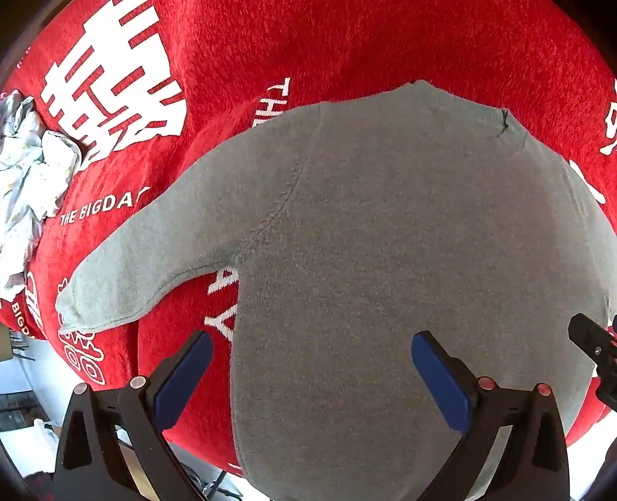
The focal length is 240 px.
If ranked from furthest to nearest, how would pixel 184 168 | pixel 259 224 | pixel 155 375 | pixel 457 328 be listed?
pixel 184 168, pixel 259 224, pixel 457 328, pixel 155 375

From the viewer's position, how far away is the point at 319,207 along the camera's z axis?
0.608ft

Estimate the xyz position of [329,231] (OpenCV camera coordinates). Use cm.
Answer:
(1.5, -2.2, 18.0)

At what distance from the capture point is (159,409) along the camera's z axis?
0.058 meters

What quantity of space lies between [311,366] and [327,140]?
195mm

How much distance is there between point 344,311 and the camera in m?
0.165

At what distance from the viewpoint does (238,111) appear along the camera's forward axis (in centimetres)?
25.5

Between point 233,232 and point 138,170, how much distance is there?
244mm

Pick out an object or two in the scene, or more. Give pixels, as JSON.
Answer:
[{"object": "red cloth", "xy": [309, 42]}]

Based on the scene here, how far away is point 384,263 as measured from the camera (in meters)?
0.168

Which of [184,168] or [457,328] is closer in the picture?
[457,328]

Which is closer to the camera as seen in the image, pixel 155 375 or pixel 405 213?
pixel 155 375

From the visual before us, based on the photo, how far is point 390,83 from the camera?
20.8 cm

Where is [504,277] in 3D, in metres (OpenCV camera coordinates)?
(0.157, 0.014, 0.144)

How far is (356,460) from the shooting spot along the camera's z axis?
4.83 inches

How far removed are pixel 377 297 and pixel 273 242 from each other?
88 mm

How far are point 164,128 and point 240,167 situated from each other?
235 mm

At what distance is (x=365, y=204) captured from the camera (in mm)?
182
